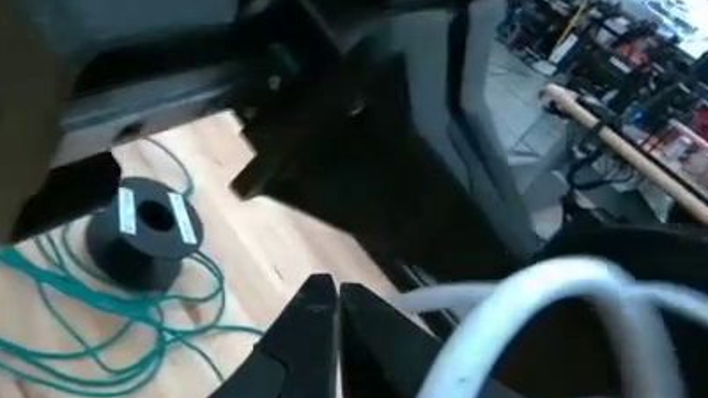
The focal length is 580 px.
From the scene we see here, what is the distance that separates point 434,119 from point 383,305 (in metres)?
0.05

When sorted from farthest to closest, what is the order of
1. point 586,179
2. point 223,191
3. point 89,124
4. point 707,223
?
point 586,179 > point 707,223 > point 223,191 > point 89,124

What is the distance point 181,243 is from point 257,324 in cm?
8.4

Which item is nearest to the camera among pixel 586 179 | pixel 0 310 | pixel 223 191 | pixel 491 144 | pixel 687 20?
pixel 491 144

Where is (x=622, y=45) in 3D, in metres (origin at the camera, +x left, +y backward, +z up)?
(-1.847, -4.243, 1.074)

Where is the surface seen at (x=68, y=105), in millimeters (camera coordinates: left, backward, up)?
(39, -73, 13)

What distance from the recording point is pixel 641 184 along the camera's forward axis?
98.23 inches

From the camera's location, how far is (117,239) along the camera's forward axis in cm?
32.9

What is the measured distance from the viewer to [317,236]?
1.729 ft

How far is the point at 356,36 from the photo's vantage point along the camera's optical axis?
0.12 metres

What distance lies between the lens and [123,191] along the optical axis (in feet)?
1.13

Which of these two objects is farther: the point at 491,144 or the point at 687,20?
the point at 687,20

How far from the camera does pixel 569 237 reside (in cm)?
13.5

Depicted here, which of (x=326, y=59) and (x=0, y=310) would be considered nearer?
(x=326, y=59)

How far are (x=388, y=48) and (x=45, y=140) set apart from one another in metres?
0.07

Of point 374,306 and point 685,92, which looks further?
point 685,92

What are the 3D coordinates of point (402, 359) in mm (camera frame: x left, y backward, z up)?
(-6, -73, -20)

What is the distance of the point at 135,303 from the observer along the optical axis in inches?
13.24

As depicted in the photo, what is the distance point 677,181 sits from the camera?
2.16 meters

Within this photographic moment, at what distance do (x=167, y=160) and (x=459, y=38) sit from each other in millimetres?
380

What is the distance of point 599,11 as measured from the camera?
4447mm

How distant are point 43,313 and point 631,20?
4.73 meters
